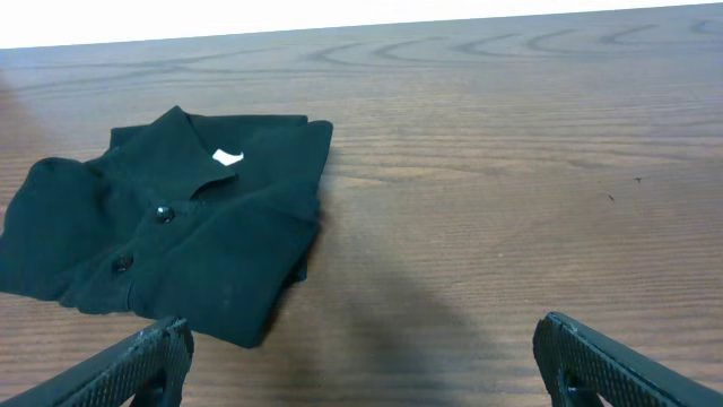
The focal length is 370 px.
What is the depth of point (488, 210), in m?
0.294
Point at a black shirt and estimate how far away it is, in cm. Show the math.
Location: (170, 236)
Endpoints: (27, 177), (315, 240)
Apparent span = √((315 - 27)² + (240 - 177)²) = 295 px
Actual span ≈ 19.2 cm
Depth = focal length · actual span / apparent span = 370 · 19.2 / 295 = 24.1 cm
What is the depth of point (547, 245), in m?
0.268
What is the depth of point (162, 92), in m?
0.442
